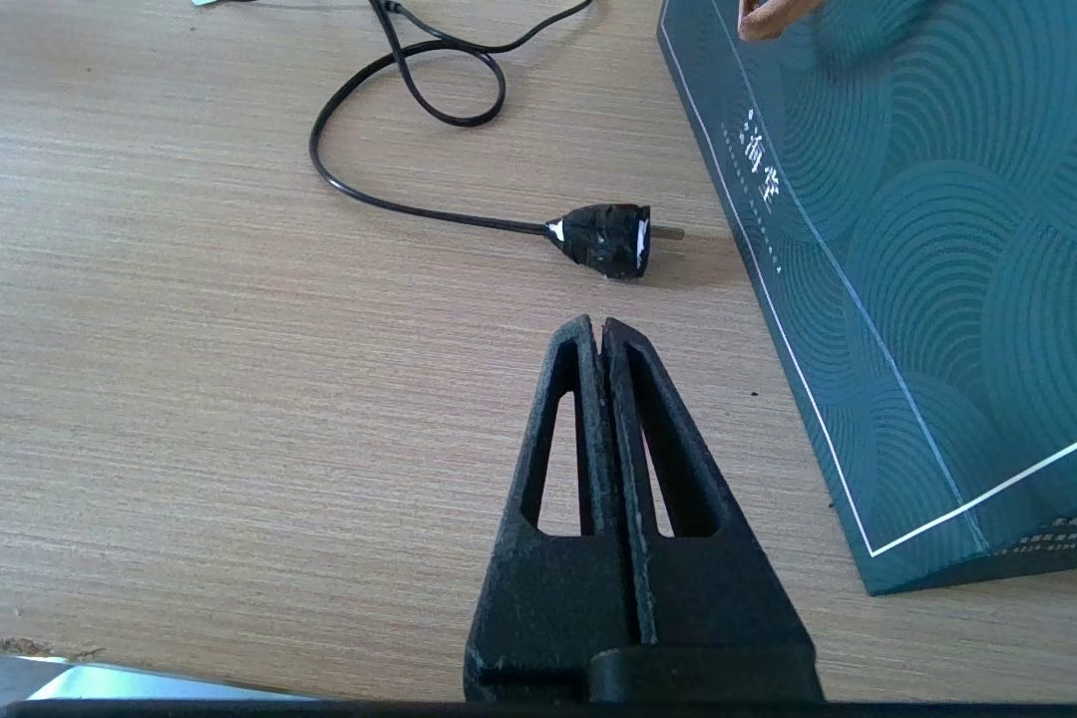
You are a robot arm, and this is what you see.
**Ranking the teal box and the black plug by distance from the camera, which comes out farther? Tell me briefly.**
I think the black plug.

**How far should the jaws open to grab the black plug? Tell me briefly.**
Around 0.029 m, I'd say.

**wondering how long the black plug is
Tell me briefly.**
Best guess, 0.041 m.

